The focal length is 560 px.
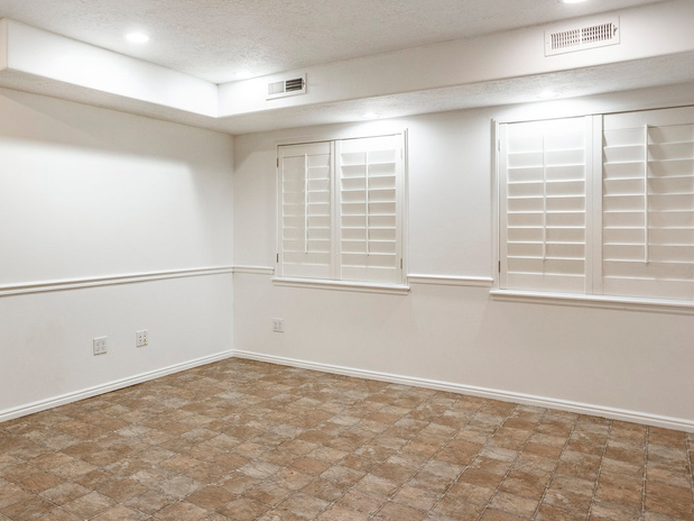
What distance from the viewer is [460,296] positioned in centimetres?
476

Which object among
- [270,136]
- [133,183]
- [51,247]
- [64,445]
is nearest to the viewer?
[64,445]

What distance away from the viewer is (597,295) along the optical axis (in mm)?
4351

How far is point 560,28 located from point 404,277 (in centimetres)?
220

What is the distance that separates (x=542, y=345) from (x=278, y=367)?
2299 mm

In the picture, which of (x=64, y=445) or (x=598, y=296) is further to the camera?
(x=598, y=296)

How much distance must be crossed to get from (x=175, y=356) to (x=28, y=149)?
2252 millimetres

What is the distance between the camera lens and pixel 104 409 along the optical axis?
3.93m

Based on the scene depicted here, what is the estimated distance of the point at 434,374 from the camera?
4875mm

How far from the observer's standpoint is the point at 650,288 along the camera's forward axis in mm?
4234

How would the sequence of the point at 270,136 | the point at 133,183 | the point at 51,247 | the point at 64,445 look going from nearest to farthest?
the point at 64,445 < the point at 51,247 < the point at 133,183 < the point at 270,136

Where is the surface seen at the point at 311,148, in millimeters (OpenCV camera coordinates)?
(-357, -1058, 5288)

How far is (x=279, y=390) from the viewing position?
4637 millimetres

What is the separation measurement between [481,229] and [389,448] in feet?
6.45

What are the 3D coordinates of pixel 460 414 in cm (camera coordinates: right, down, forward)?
(77, 109, 424)

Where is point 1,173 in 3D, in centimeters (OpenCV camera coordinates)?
(-234, -59, 348)

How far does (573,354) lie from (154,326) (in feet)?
10.9

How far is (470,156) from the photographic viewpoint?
15.4ft

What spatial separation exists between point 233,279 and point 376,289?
1.57m

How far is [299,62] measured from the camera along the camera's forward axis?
428 centimetres

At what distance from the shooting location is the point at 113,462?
307 centimetres

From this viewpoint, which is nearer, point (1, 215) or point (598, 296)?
point (1, 215)

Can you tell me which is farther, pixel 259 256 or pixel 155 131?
pixel 259 256
